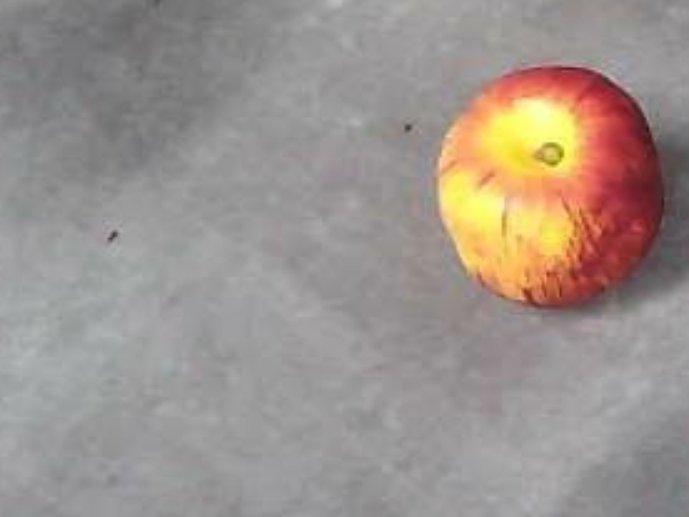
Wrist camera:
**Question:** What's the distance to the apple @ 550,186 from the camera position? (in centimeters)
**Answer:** It's 33.3 cm away.

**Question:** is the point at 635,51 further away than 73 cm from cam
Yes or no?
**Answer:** no

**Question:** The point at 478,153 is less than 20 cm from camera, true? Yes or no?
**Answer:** no

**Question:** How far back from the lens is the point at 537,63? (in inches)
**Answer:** Maybe 17.1 in.

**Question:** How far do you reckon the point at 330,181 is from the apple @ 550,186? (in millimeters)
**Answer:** Around 123 mm.

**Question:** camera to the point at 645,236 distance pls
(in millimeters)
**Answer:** Somewhere near 347 mm.

